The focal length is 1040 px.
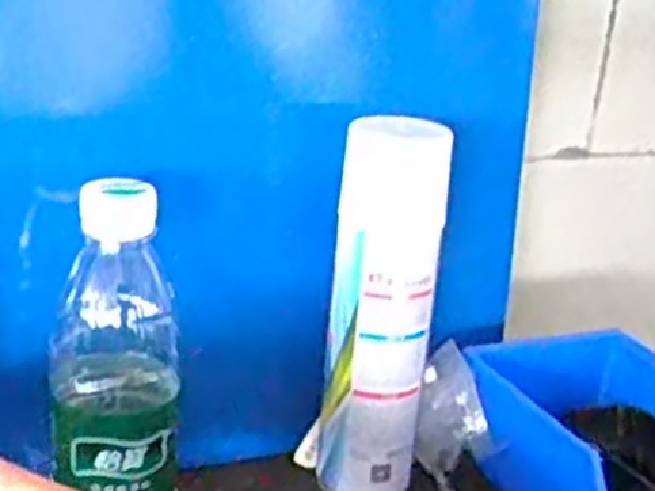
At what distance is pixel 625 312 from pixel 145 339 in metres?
0.483

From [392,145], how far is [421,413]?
0.480ft

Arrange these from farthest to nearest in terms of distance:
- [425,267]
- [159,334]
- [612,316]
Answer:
1. [612,316]
2. [425,267]
3. [159,334]

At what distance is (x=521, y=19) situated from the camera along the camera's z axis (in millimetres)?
602

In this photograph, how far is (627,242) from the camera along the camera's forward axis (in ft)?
2.660

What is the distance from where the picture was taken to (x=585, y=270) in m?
0.804

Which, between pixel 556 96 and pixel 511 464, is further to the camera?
pixel 556 96

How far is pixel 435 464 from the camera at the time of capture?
558 mm

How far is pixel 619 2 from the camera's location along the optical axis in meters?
0.744

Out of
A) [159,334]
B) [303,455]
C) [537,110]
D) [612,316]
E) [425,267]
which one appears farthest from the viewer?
[612,316]

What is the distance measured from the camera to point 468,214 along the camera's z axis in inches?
24.96

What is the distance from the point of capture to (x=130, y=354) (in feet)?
1.549

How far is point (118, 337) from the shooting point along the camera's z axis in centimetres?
46.7

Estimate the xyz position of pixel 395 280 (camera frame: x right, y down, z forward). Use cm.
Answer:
(3.3, 1.7, 51.0)

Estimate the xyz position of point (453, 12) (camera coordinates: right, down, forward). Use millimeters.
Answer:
(77, -142, 643)

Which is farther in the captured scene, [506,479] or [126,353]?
[506,479]

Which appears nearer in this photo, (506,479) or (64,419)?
(64,419)

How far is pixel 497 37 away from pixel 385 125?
14.9cm

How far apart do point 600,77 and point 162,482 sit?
453mm

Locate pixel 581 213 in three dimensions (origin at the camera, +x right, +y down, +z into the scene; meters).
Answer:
(0.187, -0.023, 0.776)

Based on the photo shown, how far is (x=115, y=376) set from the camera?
46.7 cm

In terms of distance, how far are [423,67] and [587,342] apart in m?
0.201

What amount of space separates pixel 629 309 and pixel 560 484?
1.167 feet
